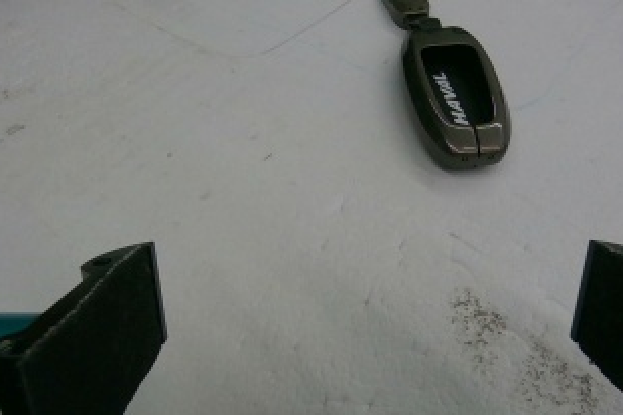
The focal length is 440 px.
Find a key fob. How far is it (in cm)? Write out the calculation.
Pixel: (452, 79)
Opposite edges: (414, 105), (497, 79)
Size in the image = sqrt((497 - 414)^2 + (105 - 79)^2) = 87 px
True size ≈ 3.6 cm
Depth = focal length * true size / size in the image = 440 * 3.6 / 87 = 18.2 cm
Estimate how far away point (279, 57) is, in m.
0.233
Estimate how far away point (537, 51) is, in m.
0.225
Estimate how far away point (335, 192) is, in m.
0.176
